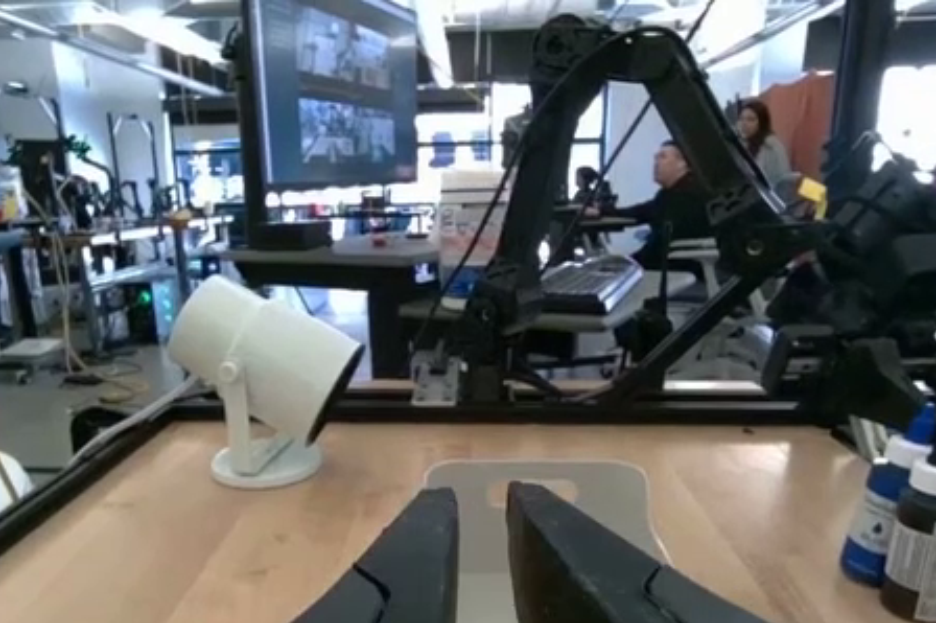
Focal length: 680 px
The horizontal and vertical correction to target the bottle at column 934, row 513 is 290mm right and 146mm down.
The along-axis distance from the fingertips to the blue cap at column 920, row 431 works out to 281mm.
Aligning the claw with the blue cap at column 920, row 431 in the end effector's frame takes 300mm right and 112mm down.
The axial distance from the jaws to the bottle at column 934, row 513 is 243mm.
